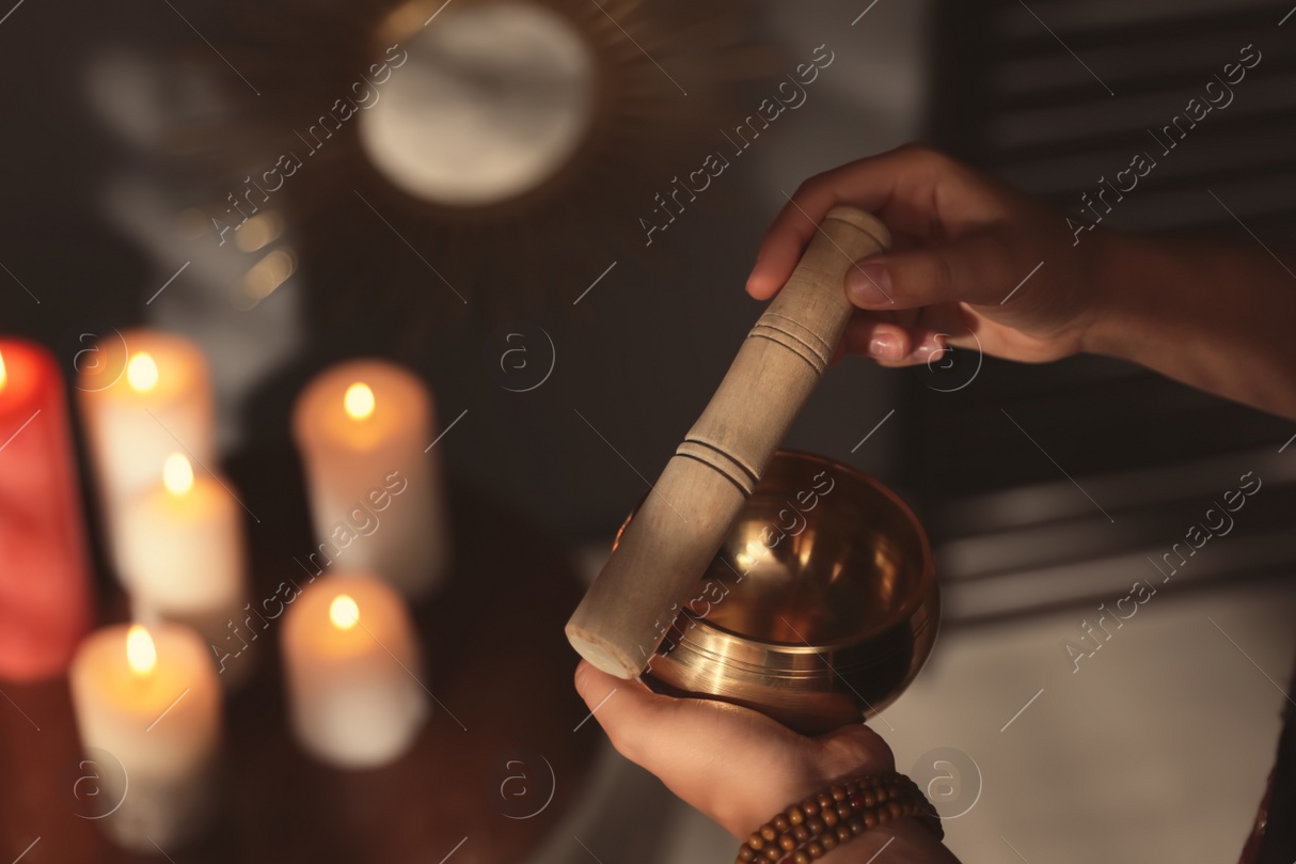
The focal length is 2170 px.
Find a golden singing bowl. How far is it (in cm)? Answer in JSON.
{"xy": [809, 601], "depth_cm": 75.9}
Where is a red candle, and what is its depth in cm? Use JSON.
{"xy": [9, 504], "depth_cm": 83.9}
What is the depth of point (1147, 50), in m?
1.163
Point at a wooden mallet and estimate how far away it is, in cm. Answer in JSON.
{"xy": [724, 455], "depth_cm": 67.7}
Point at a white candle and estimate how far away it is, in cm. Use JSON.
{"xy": [143, 418], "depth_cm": 91.7}
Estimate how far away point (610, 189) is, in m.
1.184
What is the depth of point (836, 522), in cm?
75.2
